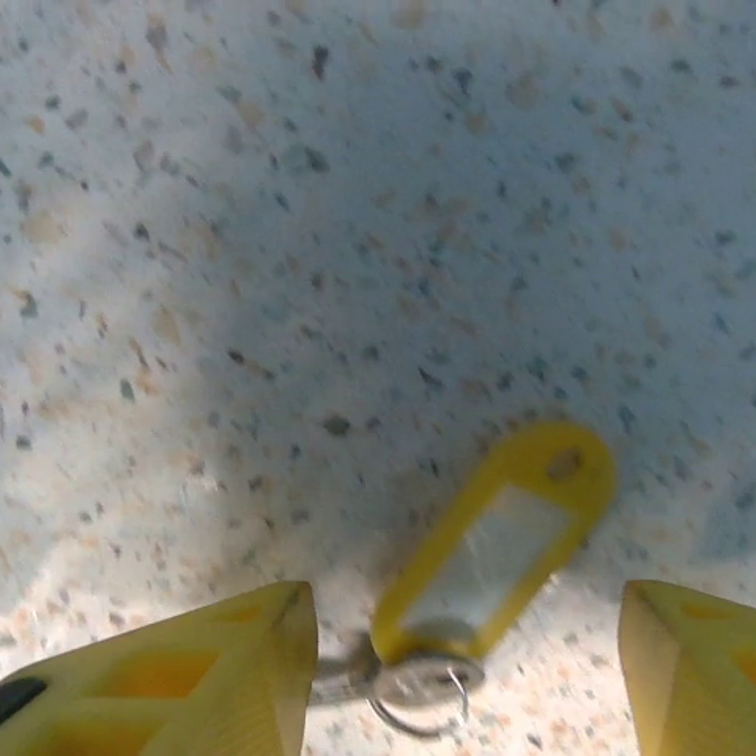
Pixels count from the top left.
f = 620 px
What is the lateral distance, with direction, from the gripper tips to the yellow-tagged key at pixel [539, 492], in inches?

Right by 0.4 in

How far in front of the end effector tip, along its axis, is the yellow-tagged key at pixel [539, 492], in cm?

0.5 cm

